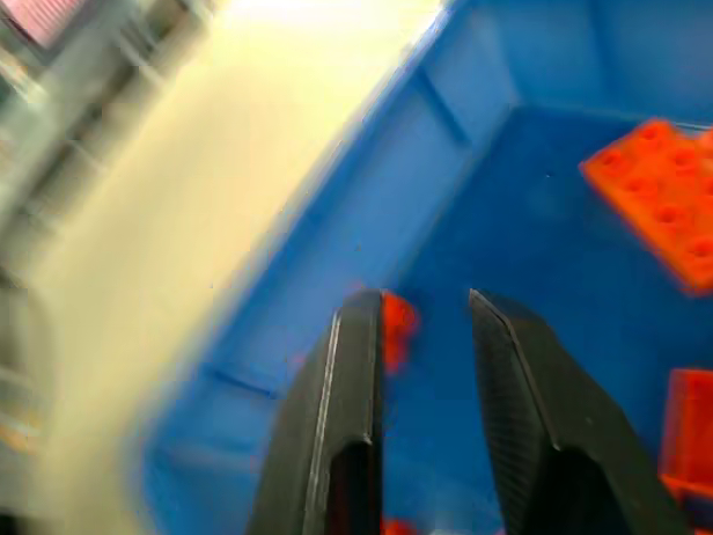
Q: How far from the camera would you say the point at (x=706, y=211) is? Roughly is fine.
A: 15 cm from the camera.
Q: I want to know how far the point at (x=276, y=365) is from the point at (x=486, y=328). Roughly is fine.
A: Roughly 13 cm.
Q: I'd like to know how much farther the point at (x=276, y=365) is than the point at (x=677, y=378) from where the camera is. Roughly is fine.
A: 5 cm farther.
Q: How far from the camera would you say the point at (x=517, y=378) is? Roughly is fine.
A: The camera is 7 cm from the point at (x=517, y=378).
Q: Report the depth value at the point at (x=384, y=272). Roughly is fine.
A: Roughly 22 cm from the viewpoint.
Q: How do the point at (x=486, y=328) and the point at (x=703, y=452) compare, which is closer to the camera?
A: Looks like the point at (x=486, y=328).
Q: How far off is the point at (x=703, y=452) from the point at (x=517, y=378)? Roughly is fine.
A: Best guess: 9 cm.
